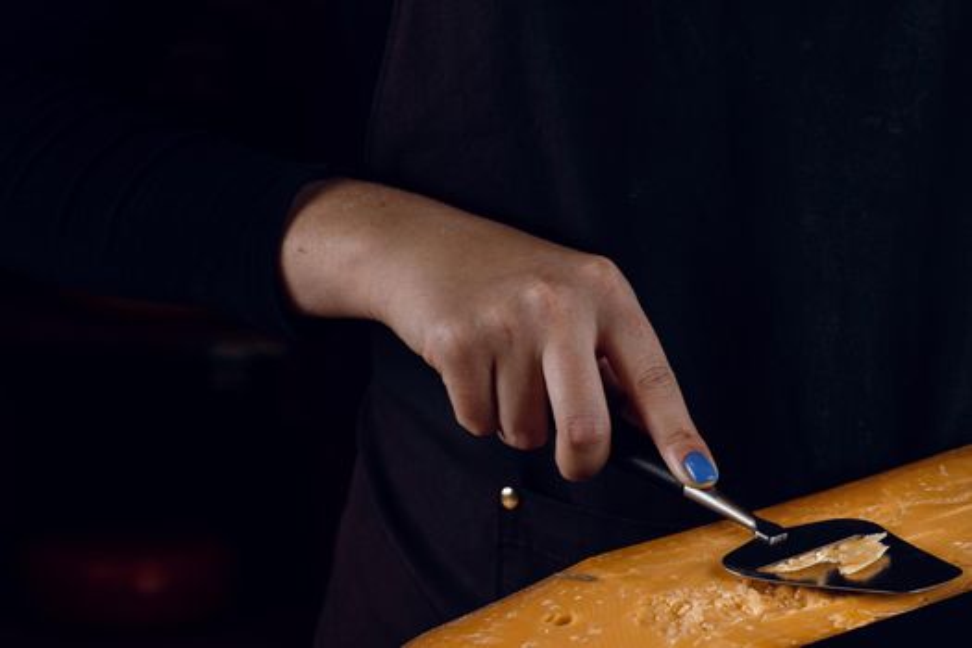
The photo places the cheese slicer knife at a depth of 82.0 cm.
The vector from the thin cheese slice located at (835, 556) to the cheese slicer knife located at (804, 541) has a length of 2.0 cm.
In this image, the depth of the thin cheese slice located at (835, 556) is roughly 80.3 cm.
